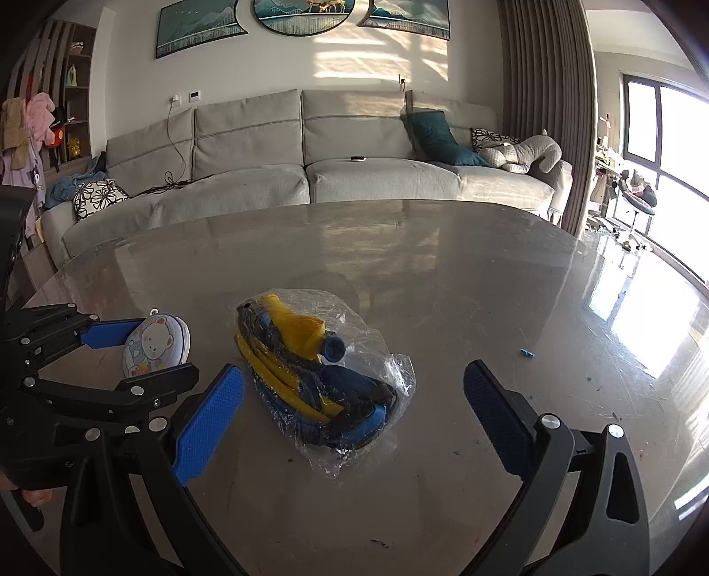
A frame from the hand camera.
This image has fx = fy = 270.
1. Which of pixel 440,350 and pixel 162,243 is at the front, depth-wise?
The nearer one is pixel 440,350.
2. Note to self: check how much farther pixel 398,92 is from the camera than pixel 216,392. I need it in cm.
My estimate is 148.1 cm.
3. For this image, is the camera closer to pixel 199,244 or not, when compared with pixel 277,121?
Yes.
